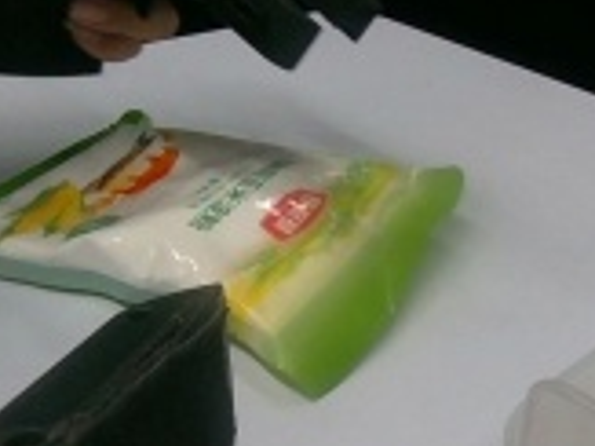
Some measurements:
- Pixel (366, 195) is how far from the camera?
1: 73 centimeters 2: 39 centimeters
- 2
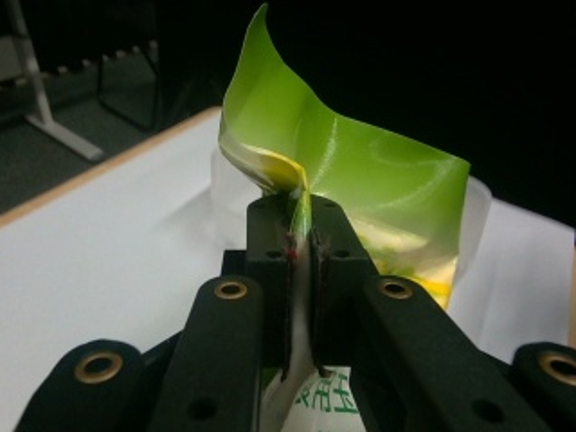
- Pixel (128, 54) is how far from the camera?
1: 2186 centimeters 2: 1034 centimeters 3: 489 centimeters 4: 231 centimeters
- 4
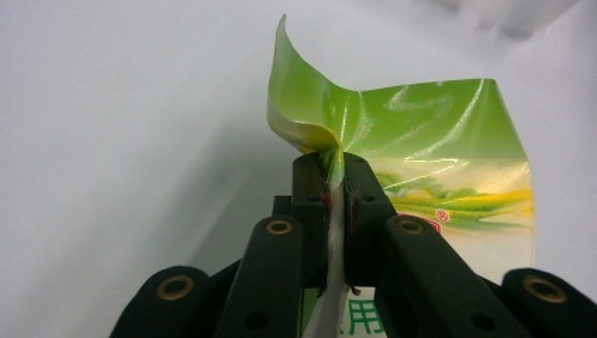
- Pixel (120, 200) is how far from the camera?
1: 16 centimeters 2: 3 centimeters 3: 6 centimeters 4: 9 centimeters
- 1
